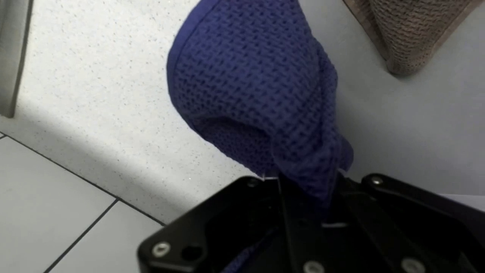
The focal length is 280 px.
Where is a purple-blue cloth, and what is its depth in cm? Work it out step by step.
Pixel: (246, 64)
Endpoints: (181, 27), (336, 124)
Size in the image = sqrt((336 - 181)^2 + (124 - 27)^2) = 183 px
True size ≈ 7.9 cm
Distance from the camera = focal length * true size / size in the image = 280 * 7.9 / 183 = 12.1 cm
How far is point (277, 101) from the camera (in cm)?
10.8
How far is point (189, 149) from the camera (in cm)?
38.4
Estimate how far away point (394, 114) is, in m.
0.310
